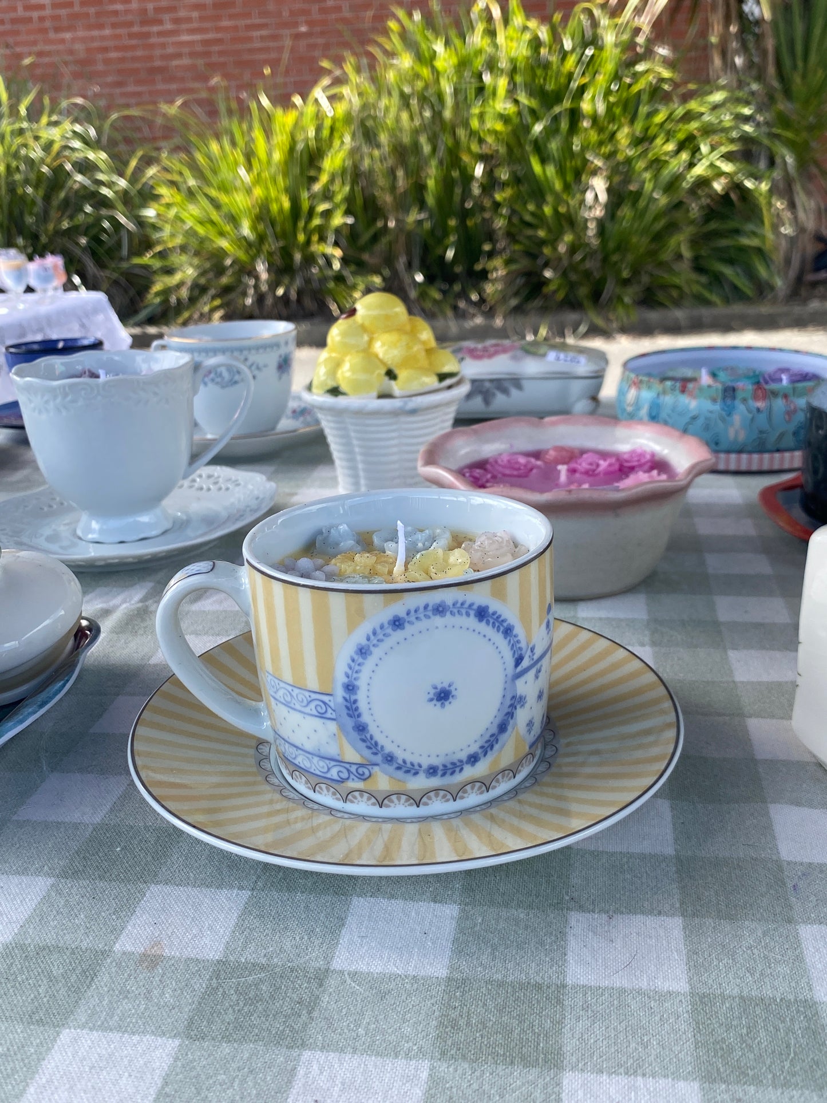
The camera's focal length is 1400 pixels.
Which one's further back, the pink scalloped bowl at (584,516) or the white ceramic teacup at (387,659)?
The pink scalloped bowl
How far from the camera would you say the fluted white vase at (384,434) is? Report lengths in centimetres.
76.2 cm
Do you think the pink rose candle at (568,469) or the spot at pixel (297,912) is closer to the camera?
The spot at pixel (297,912)
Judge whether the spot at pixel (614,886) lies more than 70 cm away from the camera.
No
